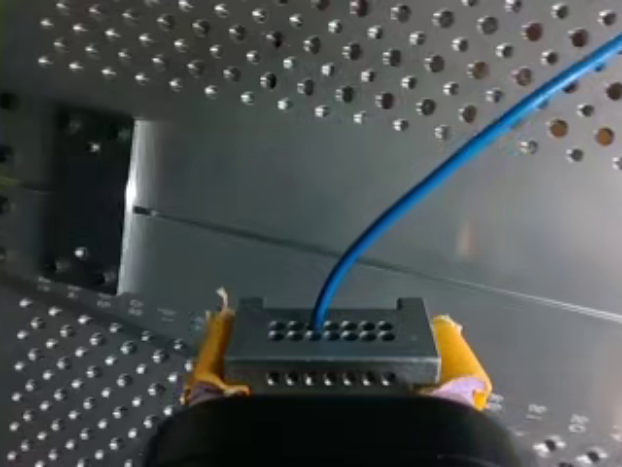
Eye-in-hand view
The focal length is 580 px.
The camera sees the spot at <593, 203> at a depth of 268 mm.
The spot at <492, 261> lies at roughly 282 mm from the camera.
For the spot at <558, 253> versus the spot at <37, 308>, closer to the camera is the spot at <558, 253>.
